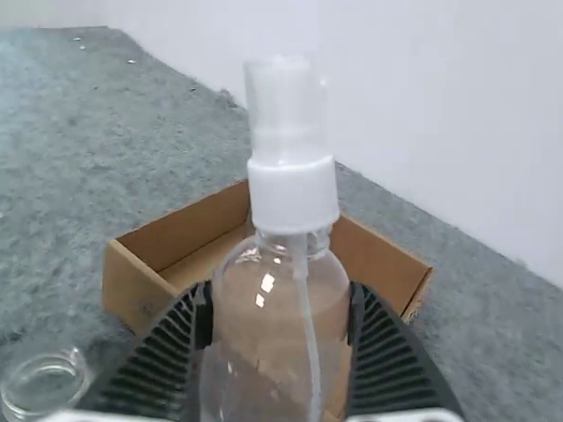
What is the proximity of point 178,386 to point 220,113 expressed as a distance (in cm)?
45.9

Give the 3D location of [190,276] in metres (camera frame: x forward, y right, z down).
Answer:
(0.293, -0.062, 0.045)

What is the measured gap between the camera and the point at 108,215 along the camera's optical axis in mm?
325

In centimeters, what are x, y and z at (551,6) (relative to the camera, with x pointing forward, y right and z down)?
(36.4, 23.8, -18.1)

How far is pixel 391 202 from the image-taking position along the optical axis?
0.455 metres

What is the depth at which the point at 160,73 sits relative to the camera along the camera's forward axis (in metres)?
0.562

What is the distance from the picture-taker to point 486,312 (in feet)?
1.123

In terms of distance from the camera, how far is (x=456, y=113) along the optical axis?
432mm

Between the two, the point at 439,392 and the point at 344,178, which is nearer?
the point at 439,392

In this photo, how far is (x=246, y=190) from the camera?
1.098ft

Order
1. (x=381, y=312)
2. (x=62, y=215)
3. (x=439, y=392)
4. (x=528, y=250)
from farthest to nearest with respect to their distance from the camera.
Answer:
(x=528, y=250)
(x=62, y=215)
(x=381, y=312)
(x=439, y=392)

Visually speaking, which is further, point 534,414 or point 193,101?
point 193,101

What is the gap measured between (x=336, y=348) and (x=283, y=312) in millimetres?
21

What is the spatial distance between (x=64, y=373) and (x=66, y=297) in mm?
50

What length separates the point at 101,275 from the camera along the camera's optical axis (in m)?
0.279

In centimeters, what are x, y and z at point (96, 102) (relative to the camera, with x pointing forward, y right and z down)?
(45.9, -19.7, -11.5)

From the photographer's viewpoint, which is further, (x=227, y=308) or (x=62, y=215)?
(x=62, y=215)

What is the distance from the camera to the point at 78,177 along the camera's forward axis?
35.2cm

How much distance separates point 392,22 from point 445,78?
80mm

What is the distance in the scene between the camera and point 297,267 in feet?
0.353

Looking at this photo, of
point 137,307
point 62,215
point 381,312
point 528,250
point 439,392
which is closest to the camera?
point 439,392

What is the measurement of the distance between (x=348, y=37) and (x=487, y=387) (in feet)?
1.195
